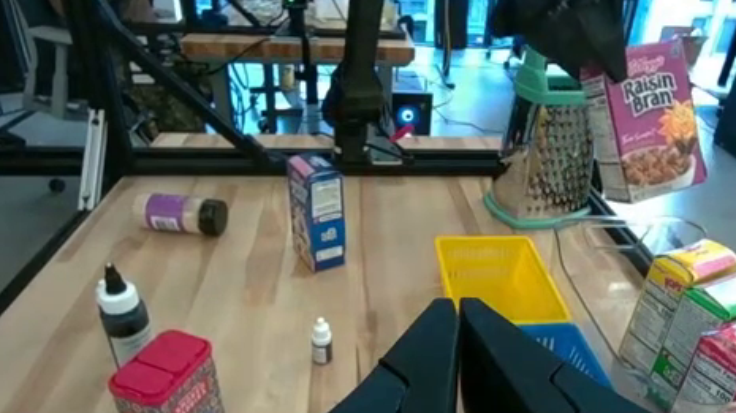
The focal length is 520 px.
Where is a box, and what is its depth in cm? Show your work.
Pixel: (314, 178)
Edge pixels: (314, 155), (319, 269)
Size in the image = sqrt((319 - 314)^2 + (269 - 155)^2) = 114 px
Actual size ≈ 13.3 cm
Distance = focal length * actual size / size in the image = 520 * 13.3 / 114 = 60.7 cm
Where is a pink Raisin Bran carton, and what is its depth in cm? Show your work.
Pixel: (644, 128)
Edge pixels: (629, 47), (658, 195)
Size in the image = sqrt((658 - 629)^2 + (195 - 47)^2) = 151 px
Actual size ≈ 12.1 cm
Distance = focal length * actual size / size in the image = 520 * 12.1 / 151 = 41.7 cm
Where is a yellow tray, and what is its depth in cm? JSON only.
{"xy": [493, 269], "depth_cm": 60.4}
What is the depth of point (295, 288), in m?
0.585
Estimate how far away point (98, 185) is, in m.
0.728
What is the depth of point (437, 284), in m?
0.610
